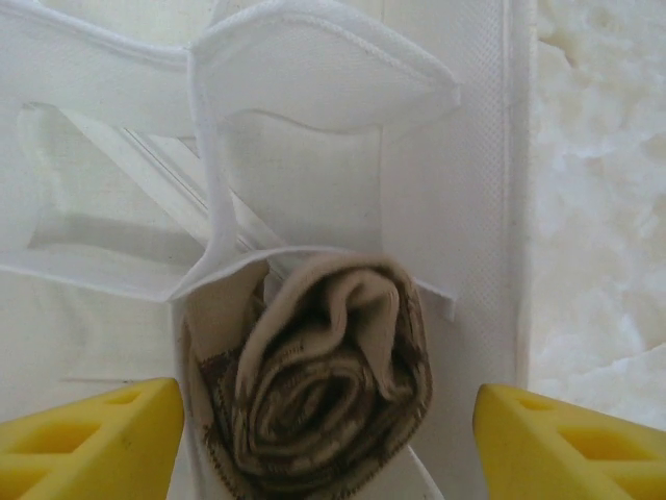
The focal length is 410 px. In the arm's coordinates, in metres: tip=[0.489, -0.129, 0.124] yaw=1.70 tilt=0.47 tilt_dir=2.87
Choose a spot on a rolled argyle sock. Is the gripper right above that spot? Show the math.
Rolled argyle sock: pixel (333, 345)
Where the gripper would land: (321, 387)
Offset right in the image ≈ 0.002 m
Offset up in the image ≈ 0.012 m
Image right, in the arm's axes = (cos(yaw), sin(yaw)) = (cos(1.70), sin(1.70)) = (-0.129, 0.992)
Image up, in the arm's axes = (-sin(yaw), cos(yaw)) = (-0.992, -0.129)
Move = offset right · image right + offset up · image up = 0.002 · (-0.129, 0.992) + 0.012 · (-0.992, -0.129) = (-0.012, 0.000) m
New position = tip + move = (0.489, -0.129) + (-0.012, 0.000) = (0.477, -0.129) m
Distance to move = √((-0.012)² + 0.000²) = 0.012 m
Lined up (within 0.02 m)? 0.012 < 0.02, so yes
